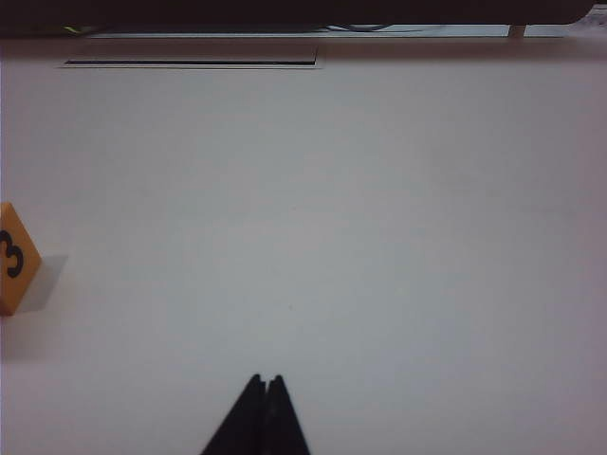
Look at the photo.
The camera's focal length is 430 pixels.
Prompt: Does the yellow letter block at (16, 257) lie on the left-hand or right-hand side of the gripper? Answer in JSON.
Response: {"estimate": "left"}

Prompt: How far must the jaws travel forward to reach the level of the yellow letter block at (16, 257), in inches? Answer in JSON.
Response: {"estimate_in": 5.9}

